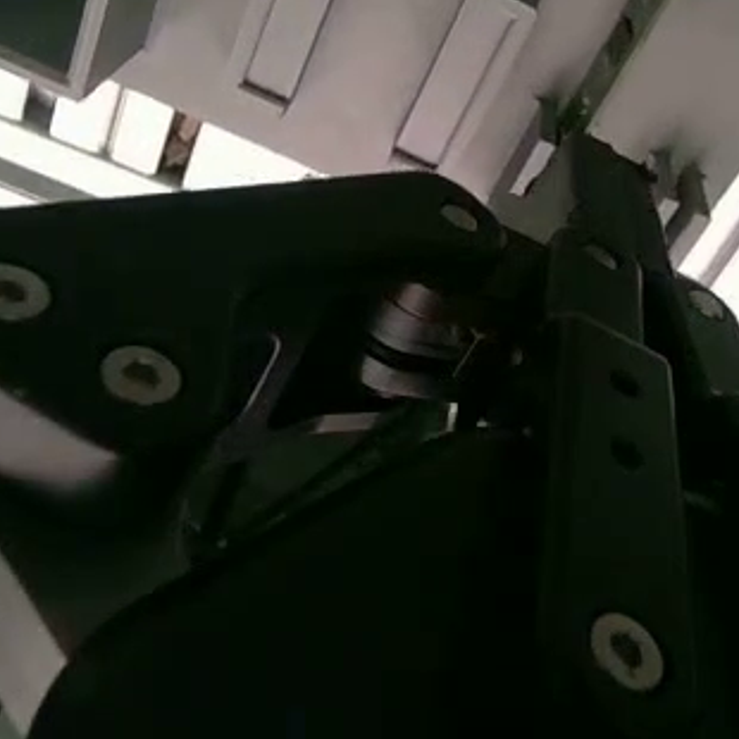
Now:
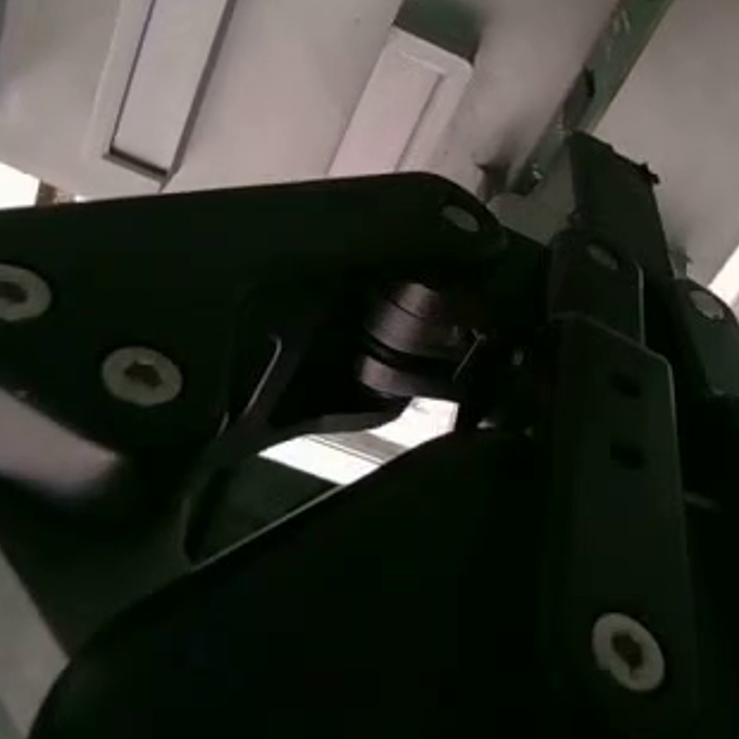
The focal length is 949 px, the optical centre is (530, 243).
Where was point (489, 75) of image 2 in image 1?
[549, 20]
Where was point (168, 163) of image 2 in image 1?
[289, 92]
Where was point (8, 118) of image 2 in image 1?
[155, 60]
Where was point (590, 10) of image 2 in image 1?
out of view
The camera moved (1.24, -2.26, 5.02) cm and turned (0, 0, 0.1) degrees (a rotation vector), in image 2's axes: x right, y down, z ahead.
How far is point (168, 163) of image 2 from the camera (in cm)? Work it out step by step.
In image 1: (289, 92)
Lens distortion: small
Without the rotation = (289, 92) rotated by (0, 0, -0.1) degrees = (289, 92)
Disparity in x = 289 − 168 = 121 px
Pixels from centre = 289 − 530 = -241 px
Depth = (focal length × move right − pixels from centre × move ahead) / disparity = (949 × 1.24 − (-241) × 5.02) / 121 = (1176.76 − (-1209.82)) / 121 = 2386.58 / 121 = 19.7 cm
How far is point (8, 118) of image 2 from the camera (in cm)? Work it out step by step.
In image 1: (155, 60)
Lens distortion: small
Without the rotation = (155, 60) rotated by (0, 0, -0.1) degrees = (155, 61)
Disparity in x = 155 − 8 = 147 px
Pixels from centre = 155 − 530 = -375 px
Depth = (focal length × move right − pixels from centre × move ahead) / disparity = (949 × 1.24 − (-375) × 5.02) / 147 = (1176.76 − (-1882.5)) / 147 = 3059.26 / 147 = 20.8 cm
